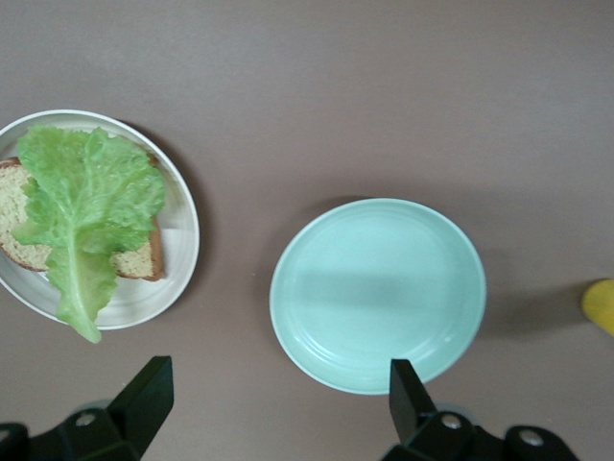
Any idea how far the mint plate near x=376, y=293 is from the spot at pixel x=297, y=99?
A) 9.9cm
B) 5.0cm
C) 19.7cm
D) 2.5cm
C)
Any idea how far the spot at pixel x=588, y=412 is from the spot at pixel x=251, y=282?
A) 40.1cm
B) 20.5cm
A)
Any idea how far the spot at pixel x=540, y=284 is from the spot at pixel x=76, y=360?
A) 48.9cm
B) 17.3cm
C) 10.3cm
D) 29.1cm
A)
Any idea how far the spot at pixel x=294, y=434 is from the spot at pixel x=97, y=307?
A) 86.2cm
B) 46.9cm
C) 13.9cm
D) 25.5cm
D)
